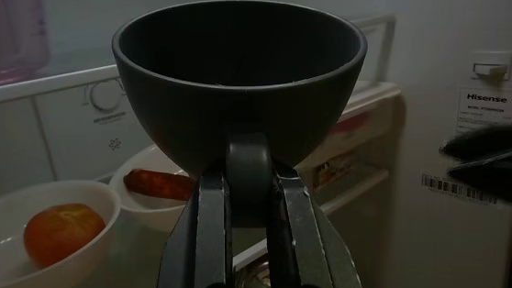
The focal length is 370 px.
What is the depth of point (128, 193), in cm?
39.0
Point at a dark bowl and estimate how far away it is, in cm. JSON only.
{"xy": [211, 70], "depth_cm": 19.2}
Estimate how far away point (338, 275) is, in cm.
6.8
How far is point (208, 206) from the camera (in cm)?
8.0
